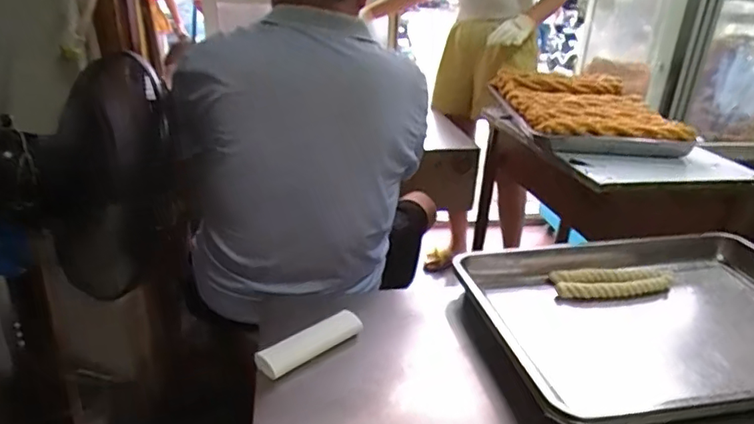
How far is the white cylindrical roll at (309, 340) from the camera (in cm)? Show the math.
Opposite edges: (258, 369), (359, 319)
Actual size ≈ 16.2 cm
Size in the image = √((359 − 258)² + (369 − 319)²) = 113 px
Focal length ≈ 530 px
Depth = focal length × actual size / size in the image = 530 × 16.2 / 113 = 76.0 cm
